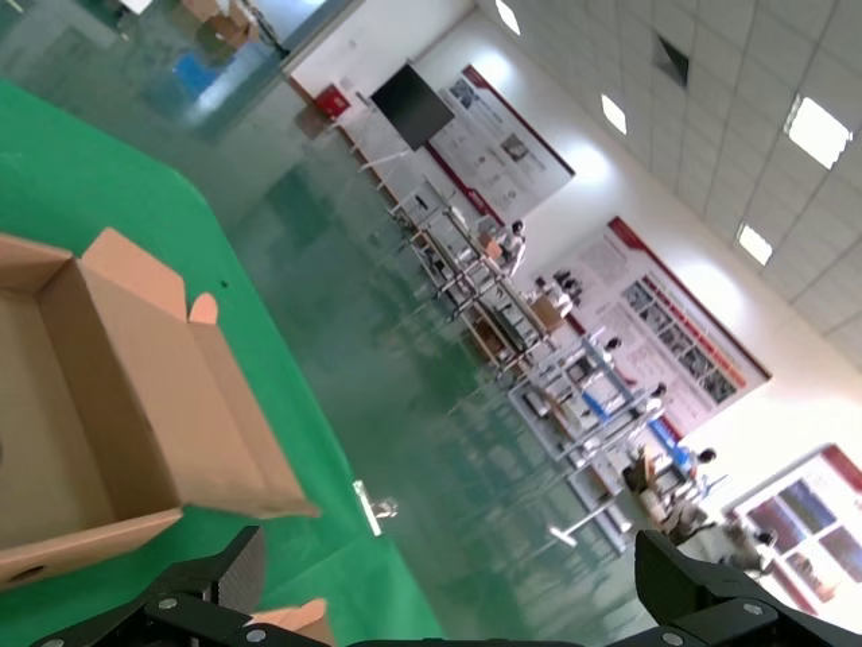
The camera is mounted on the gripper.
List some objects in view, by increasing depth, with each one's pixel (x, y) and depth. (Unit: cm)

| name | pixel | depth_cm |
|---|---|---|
| open cardboard box | [121, 409] | 39.4 |
| wall poster board | [812, 508] | 398.9 |
| metal frame rack | [591, 453] | 440.9 |
| wall poster board | [668, 337] | 462.1 |
| open cardboard box | [543, 307] | 471.9 |
| open cardboard box | [488, 241] | 510.5 |
| metal frame rack | [459, 270] | 516.2 |
| wall poster board | [504, 167] | 539.7 |
| black television screen | [412, 107] | 558.6 |
| red box | [330, 101] | 591.5 |

